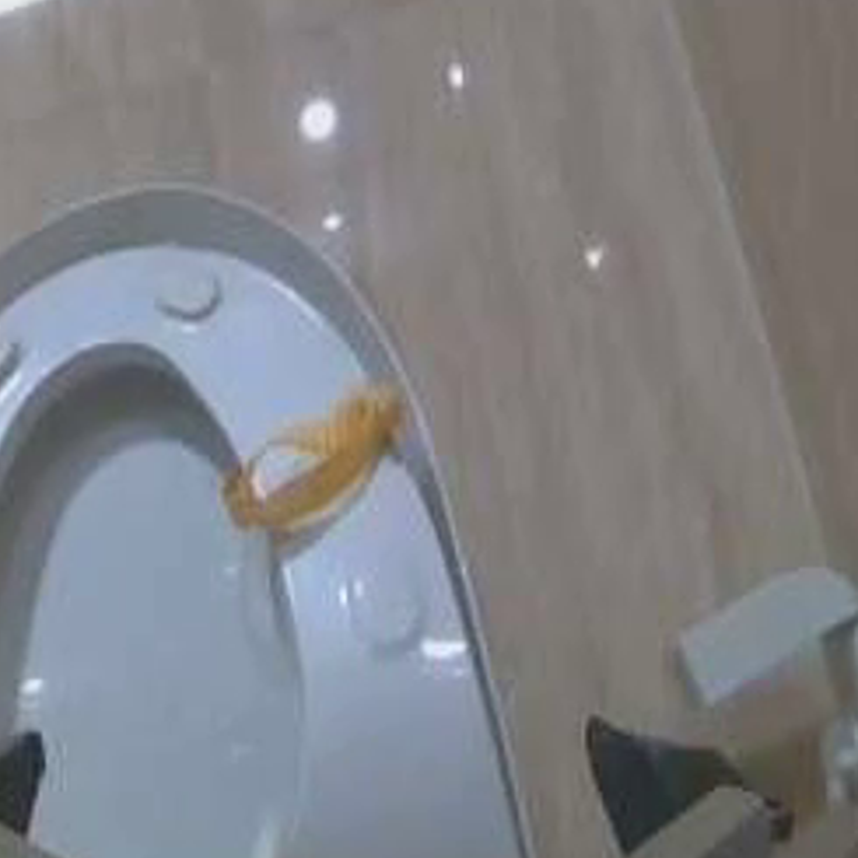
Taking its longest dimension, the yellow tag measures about 9.4cm.
